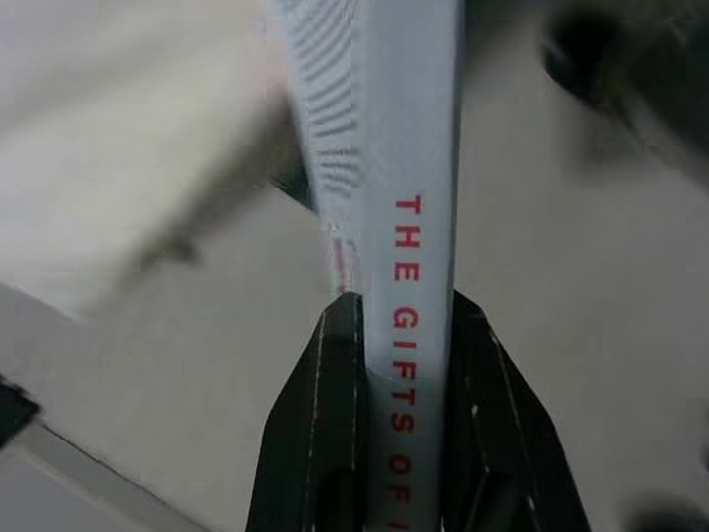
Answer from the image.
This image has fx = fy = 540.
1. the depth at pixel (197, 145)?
0.218 m
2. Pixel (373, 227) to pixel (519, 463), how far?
0.033 m
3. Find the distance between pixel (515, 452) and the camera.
0.065 m
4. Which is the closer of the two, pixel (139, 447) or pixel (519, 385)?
pixel (519, 385)
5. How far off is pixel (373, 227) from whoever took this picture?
0.070 m
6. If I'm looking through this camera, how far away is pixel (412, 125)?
0.067 m
